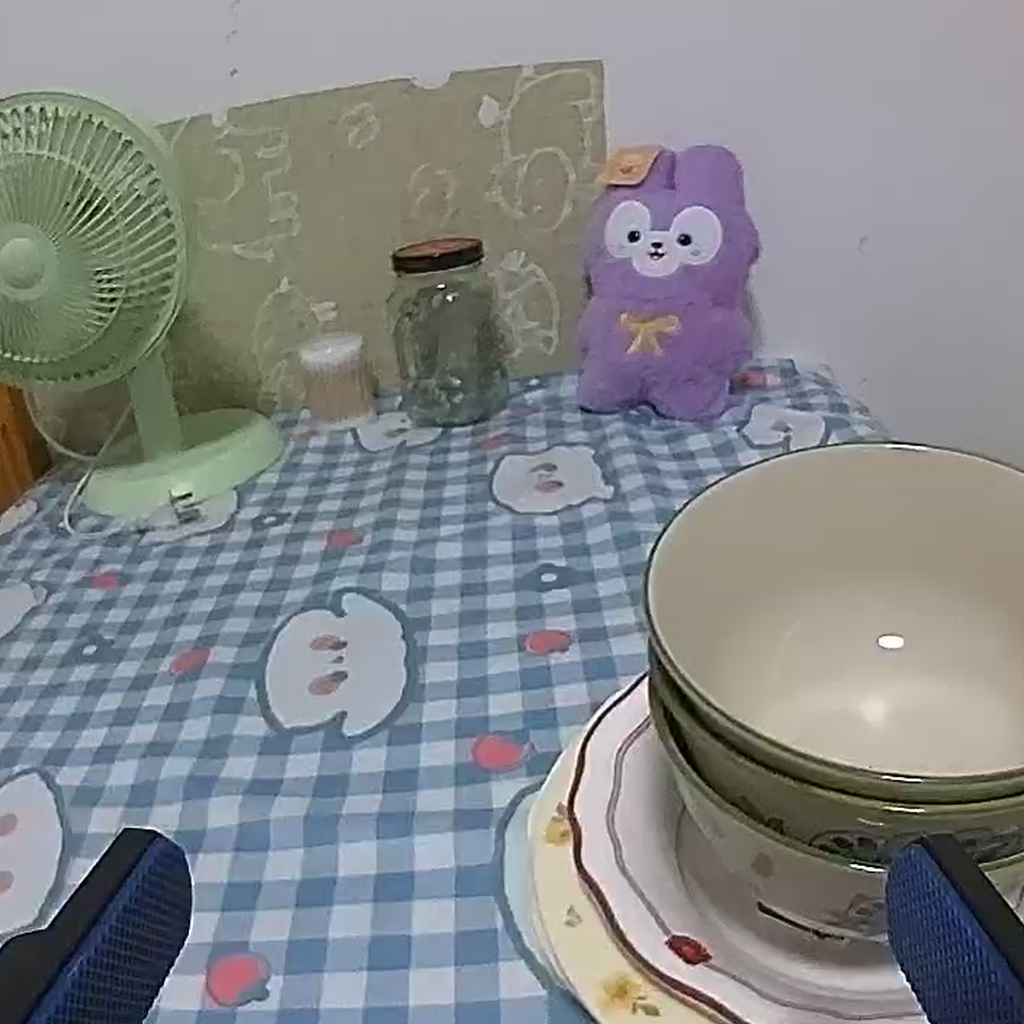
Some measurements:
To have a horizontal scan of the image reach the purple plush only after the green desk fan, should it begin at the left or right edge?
left
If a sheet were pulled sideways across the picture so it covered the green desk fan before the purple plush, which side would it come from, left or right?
left
